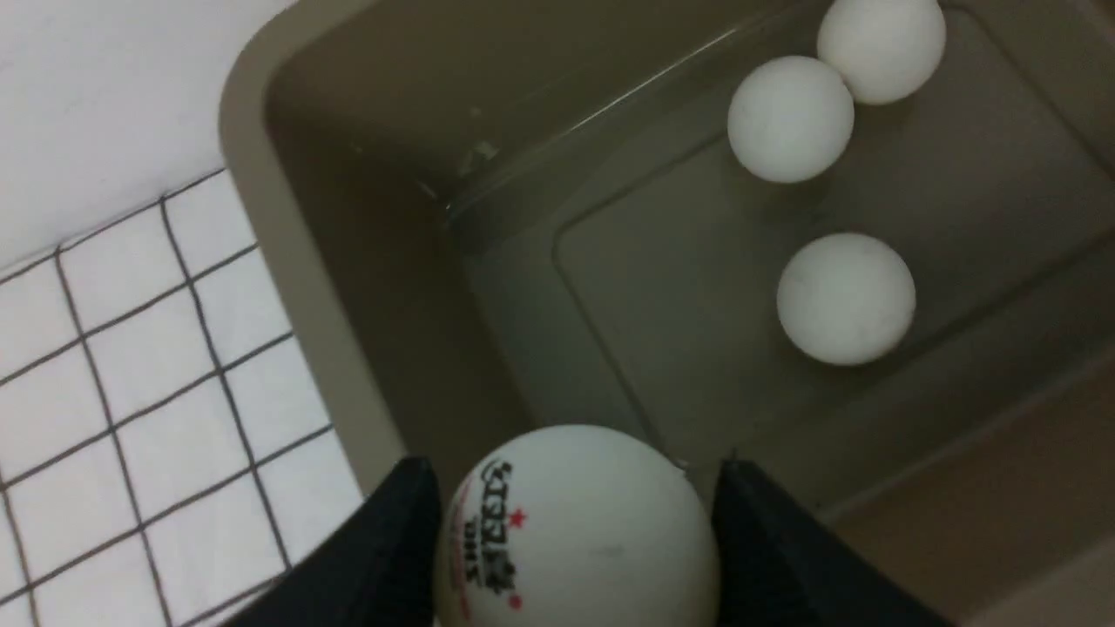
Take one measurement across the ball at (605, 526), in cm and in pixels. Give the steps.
True size ≈ 3.4 cm
Endpoints: (443, 526), (710, 526)
Size in pixels = 710 − 443 = 267 px
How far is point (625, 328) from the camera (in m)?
0.276
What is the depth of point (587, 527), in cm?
9.1
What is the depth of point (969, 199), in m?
0.274
